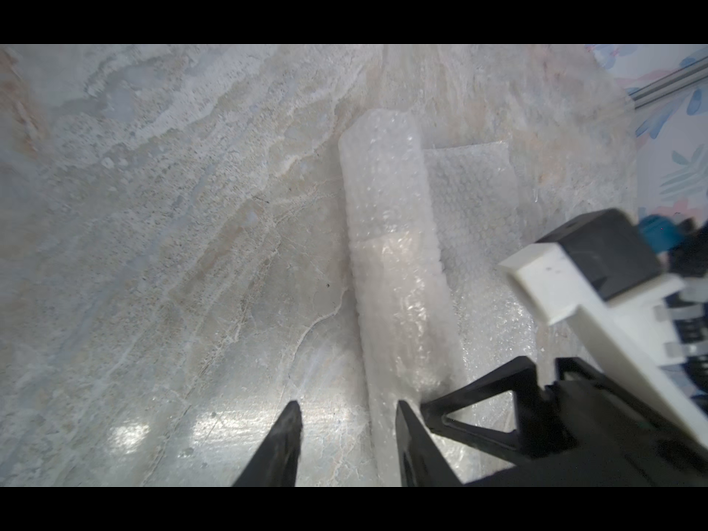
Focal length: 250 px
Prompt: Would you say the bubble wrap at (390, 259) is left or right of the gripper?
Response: right

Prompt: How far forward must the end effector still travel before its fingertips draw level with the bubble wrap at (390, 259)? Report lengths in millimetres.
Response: 104 millimetres

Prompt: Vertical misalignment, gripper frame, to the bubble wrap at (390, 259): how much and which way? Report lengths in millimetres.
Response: up: 11 millimetres

